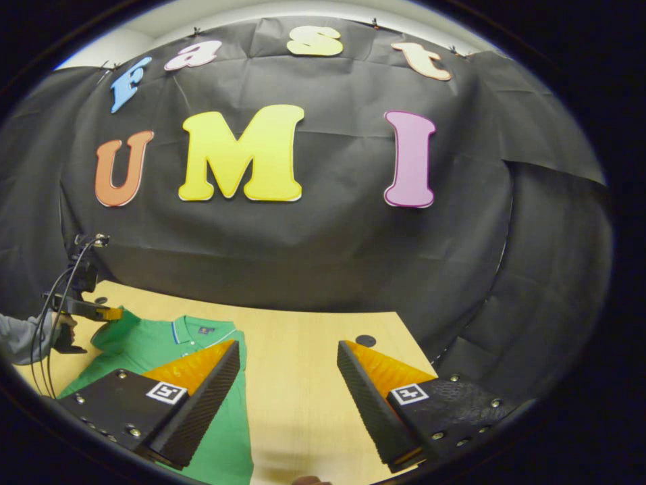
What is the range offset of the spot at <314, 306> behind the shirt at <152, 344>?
28.5 centimeters.
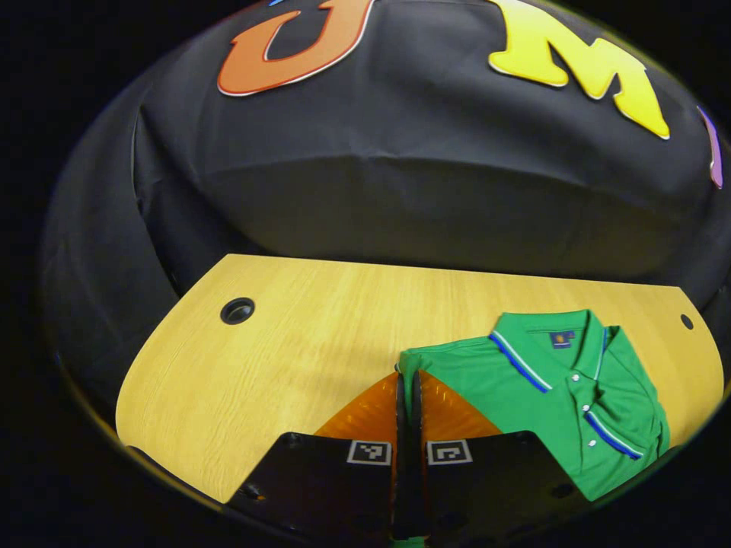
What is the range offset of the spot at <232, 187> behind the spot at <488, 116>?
13.5 centimeters.
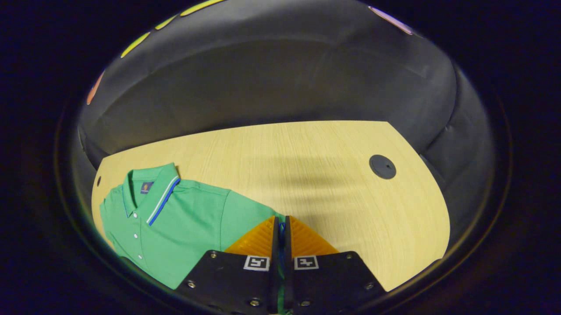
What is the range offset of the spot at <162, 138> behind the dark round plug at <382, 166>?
5.8 centimeters.
